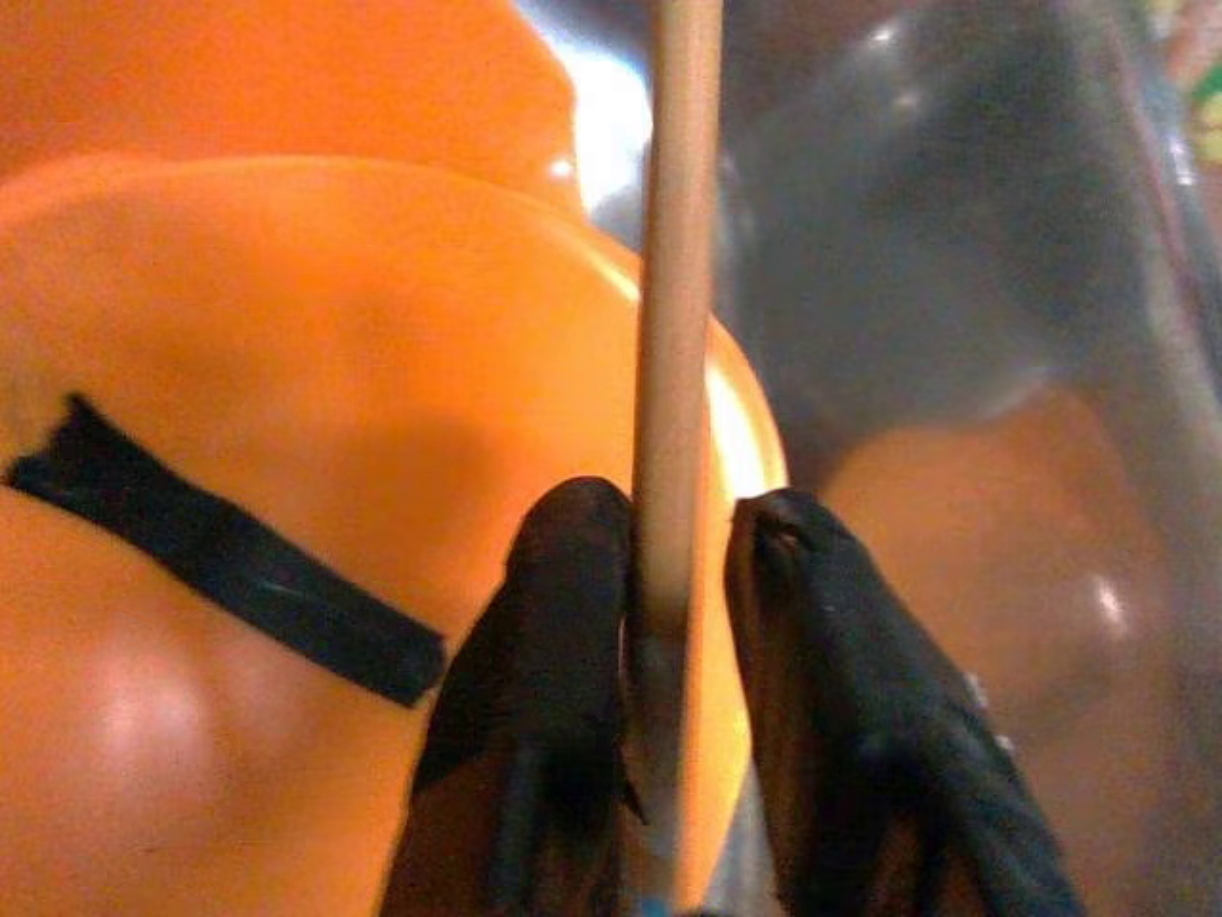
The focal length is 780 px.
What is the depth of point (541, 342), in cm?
19.3
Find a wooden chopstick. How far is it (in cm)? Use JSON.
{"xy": [680, 285], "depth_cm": 8.5}
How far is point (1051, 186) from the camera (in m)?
0.228
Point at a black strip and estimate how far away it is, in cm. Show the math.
Pixel: (230, 574)
Edges: (206, 598), (258, 520)
Size in pixels = √((258 - 206)² + (598 - 520)²) = 94 px
Real size ≈ 1.7 cm
Distance from the camera = focal length · real size / size in pixels = 780 · 1.7 / 94 = 14.1 cm
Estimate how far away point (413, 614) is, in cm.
17.3
